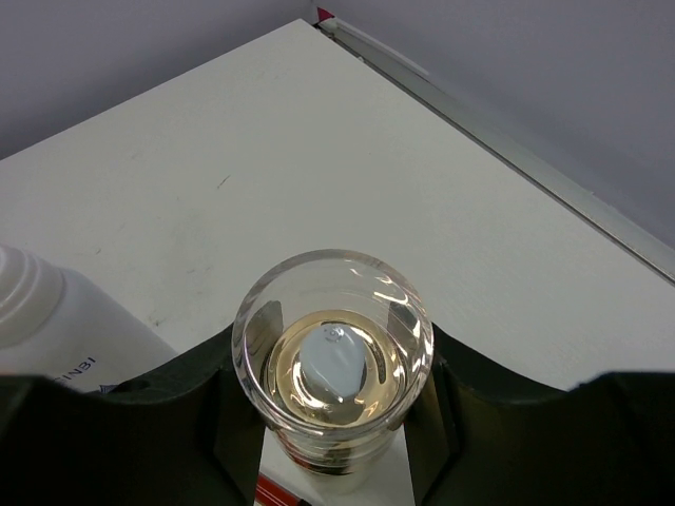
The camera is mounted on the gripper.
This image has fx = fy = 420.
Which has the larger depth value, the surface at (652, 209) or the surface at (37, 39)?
The surface at (37, 39)
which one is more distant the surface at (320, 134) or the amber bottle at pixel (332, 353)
The surface at (320, 134)
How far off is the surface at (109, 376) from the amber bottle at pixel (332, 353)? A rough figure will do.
Around 128 millimetres
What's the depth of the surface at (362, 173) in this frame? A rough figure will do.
Around 341 millimetres
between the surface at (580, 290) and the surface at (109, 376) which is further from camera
The surface at (580, 290)
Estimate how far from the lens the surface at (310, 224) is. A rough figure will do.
Around 318 millimetres
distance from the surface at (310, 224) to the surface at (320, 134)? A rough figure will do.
Around 103 millimetres
